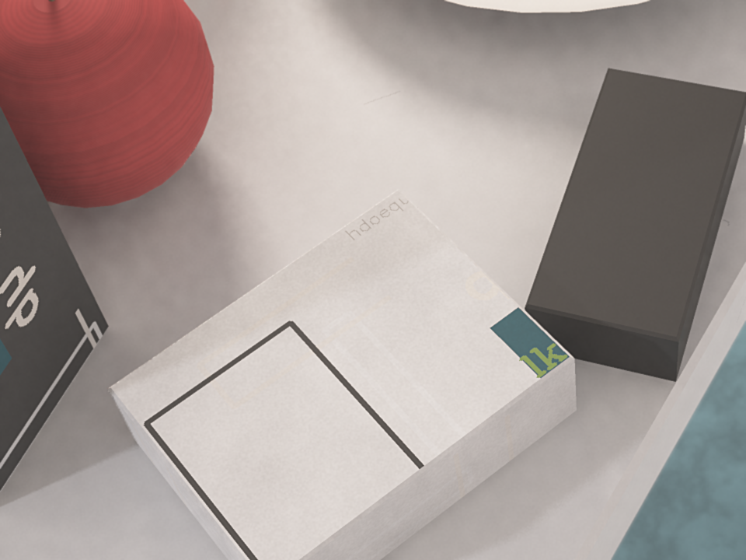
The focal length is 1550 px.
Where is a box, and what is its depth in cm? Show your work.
Pixel: (639, 222)
Edges: (562, 197), (715, 240)
Size in pixels = √((715 - 562)² + (240 - 197)²) = 159 px
Real size ≈ 4.1 cm
Depth = focal length × real size / size in pixels = 1550 × 4.1 / 159 = 40.0 cm
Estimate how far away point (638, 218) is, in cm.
39.8
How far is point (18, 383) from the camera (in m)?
0.39
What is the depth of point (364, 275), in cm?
39.2
